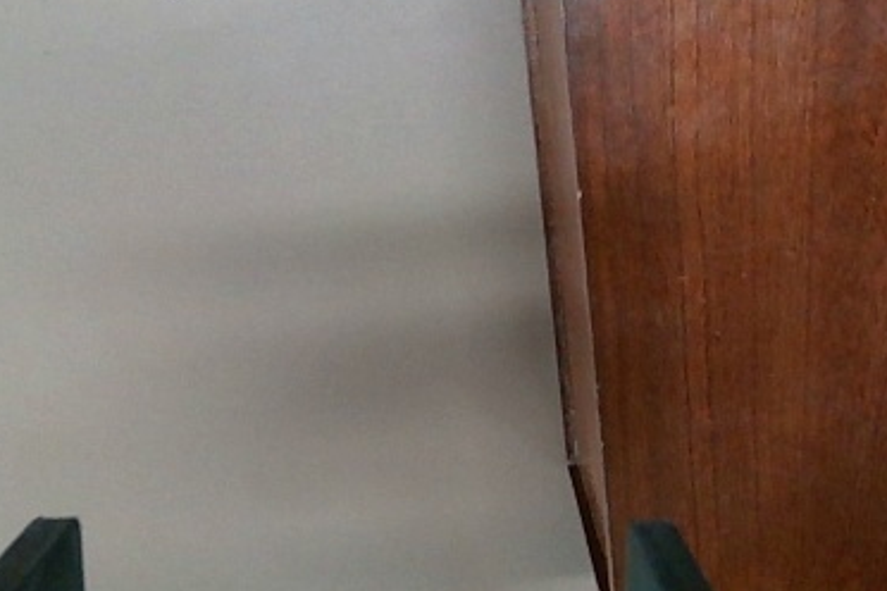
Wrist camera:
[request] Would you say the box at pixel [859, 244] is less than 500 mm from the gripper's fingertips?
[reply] Yes
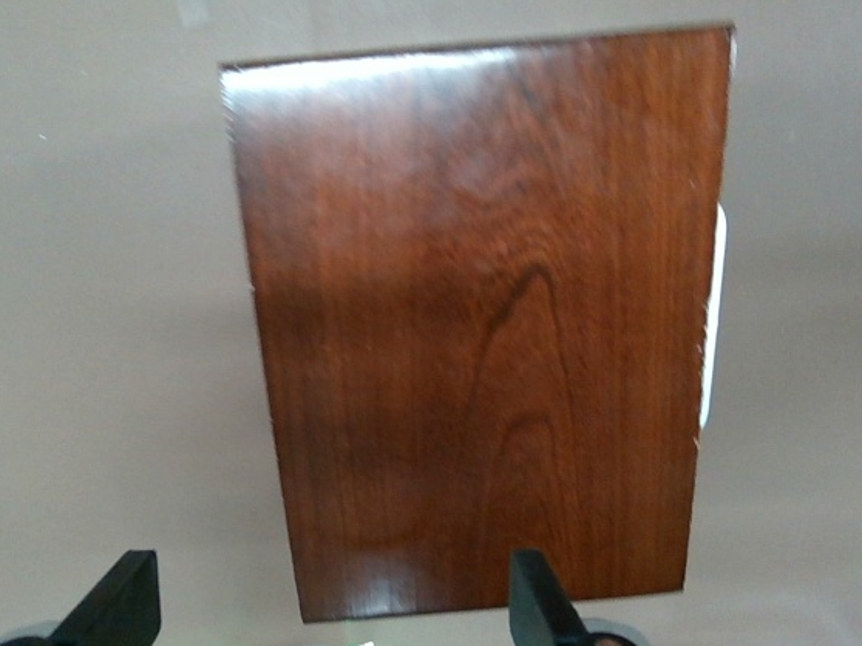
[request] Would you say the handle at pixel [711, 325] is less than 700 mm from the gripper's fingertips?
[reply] Yes
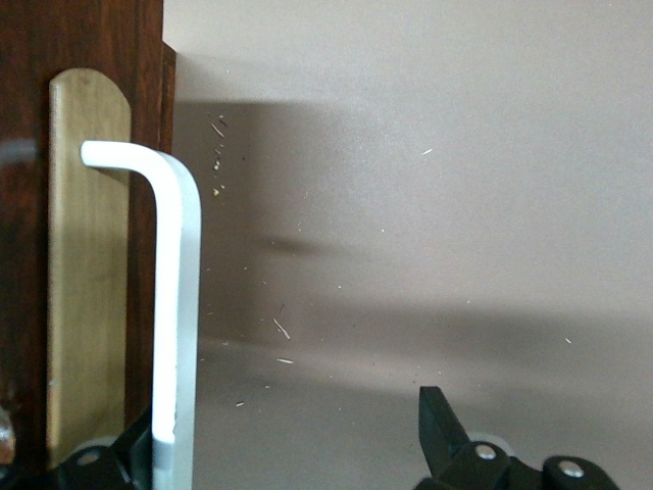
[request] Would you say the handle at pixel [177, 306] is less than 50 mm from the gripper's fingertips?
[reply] No
